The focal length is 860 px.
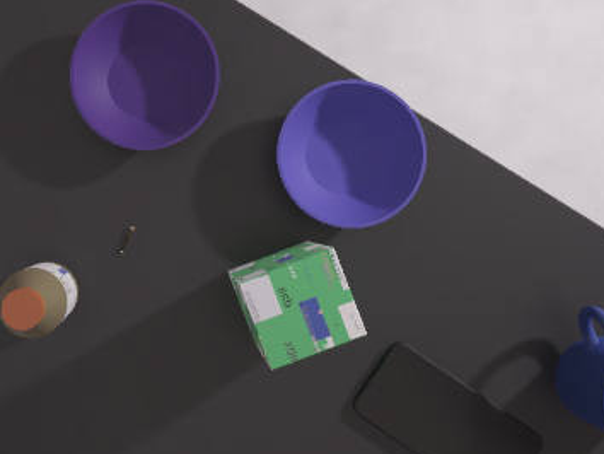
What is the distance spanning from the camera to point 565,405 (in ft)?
2.588

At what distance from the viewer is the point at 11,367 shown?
2.369 ft

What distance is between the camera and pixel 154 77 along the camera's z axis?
0.731m

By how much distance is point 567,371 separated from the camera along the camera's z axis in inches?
30.44

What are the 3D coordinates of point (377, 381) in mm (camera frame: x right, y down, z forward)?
(62, 132, 762)

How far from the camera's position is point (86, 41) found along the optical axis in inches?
27.39

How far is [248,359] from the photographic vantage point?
753 millimetres

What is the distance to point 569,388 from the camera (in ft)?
2.517

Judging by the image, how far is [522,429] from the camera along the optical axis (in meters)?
0.781
